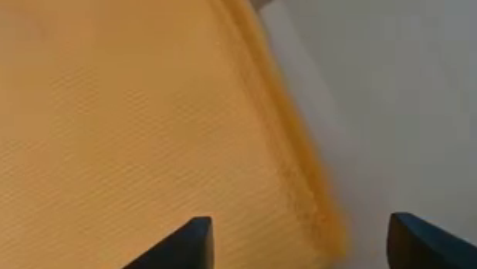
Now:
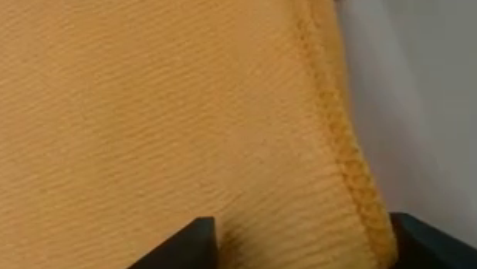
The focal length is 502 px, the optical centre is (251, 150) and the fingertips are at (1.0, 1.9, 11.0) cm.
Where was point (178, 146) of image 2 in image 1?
[146, 165]
